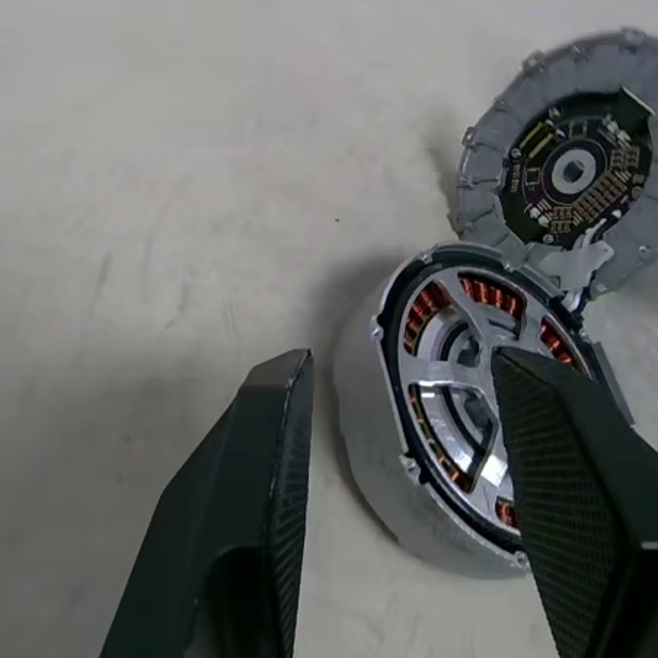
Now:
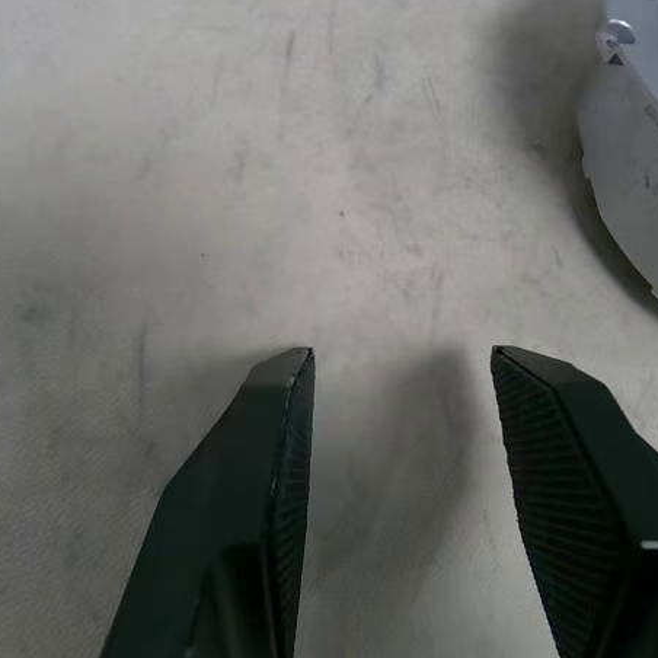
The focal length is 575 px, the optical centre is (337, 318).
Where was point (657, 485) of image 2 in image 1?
on the gripper
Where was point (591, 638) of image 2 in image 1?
on the gripper
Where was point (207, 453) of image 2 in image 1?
on the gripper
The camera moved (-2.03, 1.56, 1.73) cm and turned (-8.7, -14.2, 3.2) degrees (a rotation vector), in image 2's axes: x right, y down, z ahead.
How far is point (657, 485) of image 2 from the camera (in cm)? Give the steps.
Same point in image 1: it moves with the camera, so can't triangulate
Depth ≈ 6.3 cm
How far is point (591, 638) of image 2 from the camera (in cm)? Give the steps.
Same point in image 1: it moves with the camera, so can't triangulate
Depth ≈ 6.5 cm
